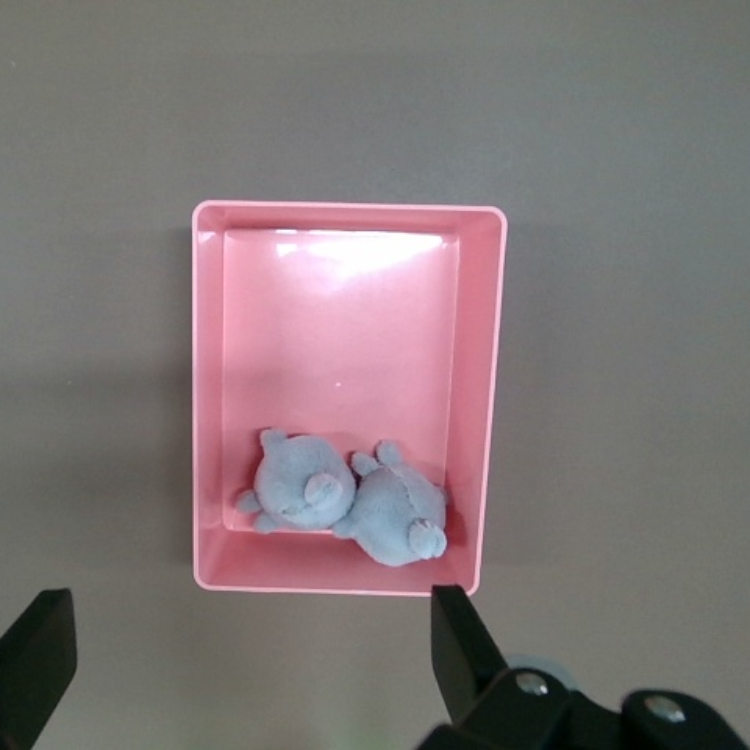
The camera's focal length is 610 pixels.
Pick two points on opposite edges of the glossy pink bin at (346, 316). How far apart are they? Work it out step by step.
Real size: about 32.4 cm
Edges: (340, 593), (349, 206)
Apparent size = sqrt((349 - 340)^2 + (593 - 206)^2) = 387 px
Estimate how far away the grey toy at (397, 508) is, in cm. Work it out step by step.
Real size: about 9.1 cm
Edges: (382, 563), (409, 466)
Apparent size = sqrt((409 - 382)^2 + (563 - 466)^2) = 101 px
Distance from the camera = focal length * real size / apparent size = 610 * 9.1 / 101 = 55.0 cm
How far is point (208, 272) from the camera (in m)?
0.512
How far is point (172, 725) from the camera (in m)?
0.646
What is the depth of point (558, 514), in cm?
59.6
